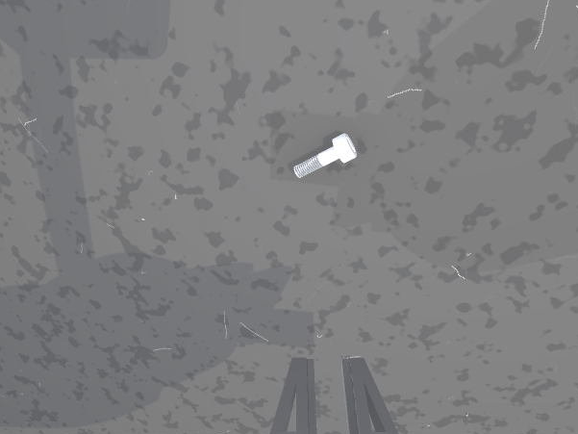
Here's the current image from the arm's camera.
In terms of distance from the camera, does the spot at pixel (224,278) exceed the spot at pixel (271,55)? Answer in JSON. -> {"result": true}
In terms of distance from the camera, does the spot at pixel (160,303) exceed the spot at pixel (297,200)? Answer in JSON. -> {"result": true}
The bolt at (328,155) is how far from the camera? (Unit: meters) Round it. Answer in JSON. -> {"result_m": 0.14}
Tell me the distance from the viewpoint to the spot at pixel (144,95). (Unit: meters) Round it. Answer in JSON. -> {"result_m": 0.15}
